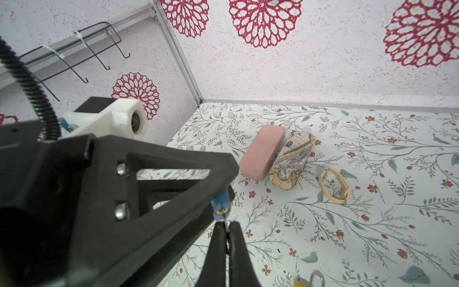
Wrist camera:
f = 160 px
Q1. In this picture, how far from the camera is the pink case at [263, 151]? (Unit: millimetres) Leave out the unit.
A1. 413

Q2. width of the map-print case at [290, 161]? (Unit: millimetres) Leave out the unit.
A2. 62

